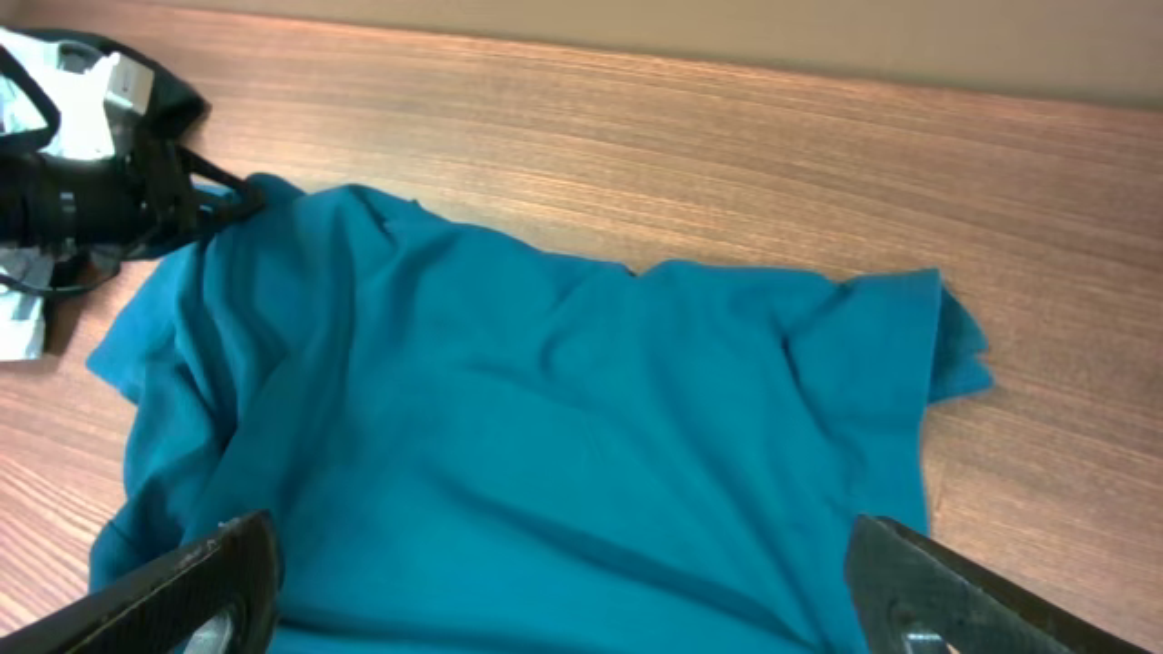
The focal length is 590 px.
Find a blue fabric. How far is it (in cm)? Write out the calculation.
Position in the image: (564, 447)
Edge pixels: (120, 390), (924, 508)
Span in pixels = sqrt((924 - 120)^2 + (508 - 390)^2) = 813 px
Real span: about 60.3 cm
Depth = focal length * real span / span in pixels = 590 * 60.3 / 813 = 43.8 cm
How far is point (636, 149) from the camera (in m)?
0.48
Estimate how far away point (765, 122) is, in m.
0.47
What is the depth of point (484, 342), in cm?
42.7
